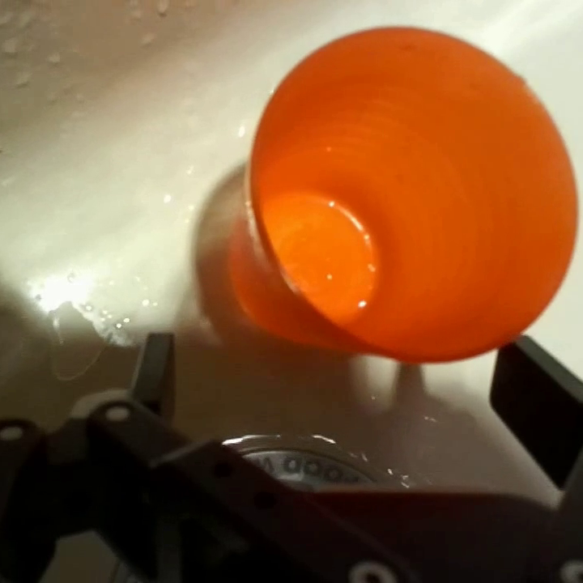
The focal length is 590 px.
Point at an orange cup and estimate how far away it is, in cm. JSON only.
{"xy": [427, 202], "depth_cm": 18.0}
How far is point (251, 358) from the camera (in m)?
0.20
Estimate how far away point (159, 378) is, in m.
0.13
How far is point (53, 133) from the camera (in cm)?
20.0
